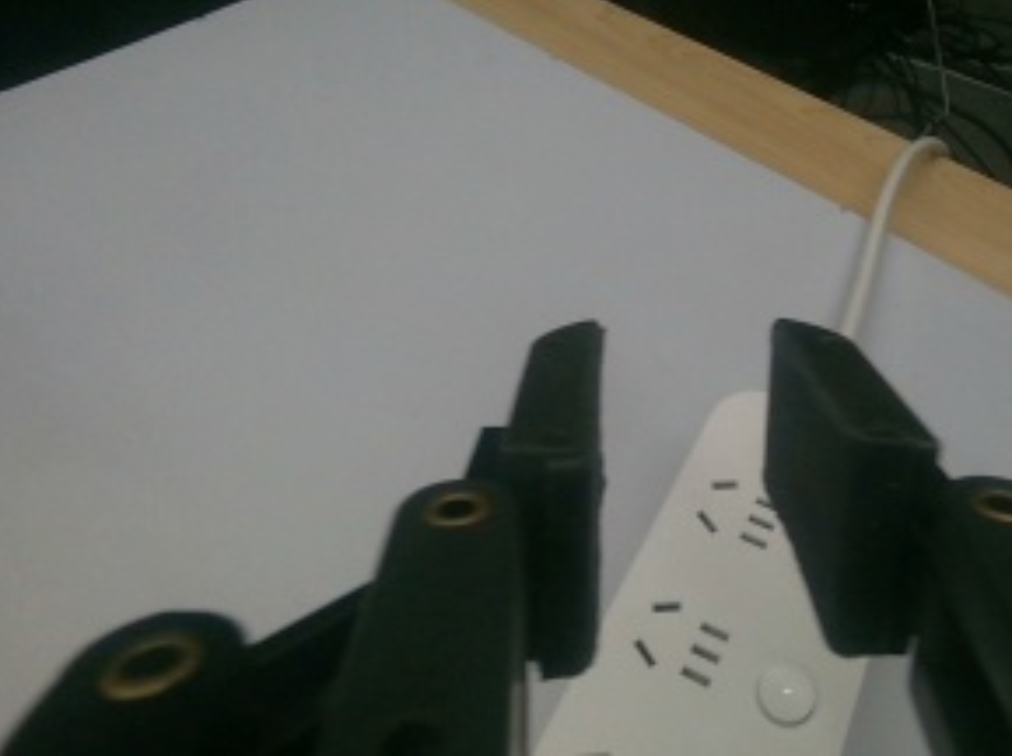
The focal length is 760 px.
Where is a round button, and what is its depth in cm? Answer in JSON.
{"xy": [782, 687], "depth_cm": 19.1}
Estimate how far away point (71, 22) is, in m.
0.545
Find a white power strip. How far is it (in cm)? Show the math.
Pixel: (716, 677)
Edges: (635, 566), (858, 683)
Apparent span = sqrt((858 - 635)^2 + (683 - 566)^2) = 252 px
True span ≈ 6.4 cm
Distance = focal length * true span / apparent span = 760 * 6.4 / 252 = 19.3 cm
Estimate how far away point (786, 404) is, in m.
0.089
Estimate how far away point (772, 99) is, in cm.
44.5
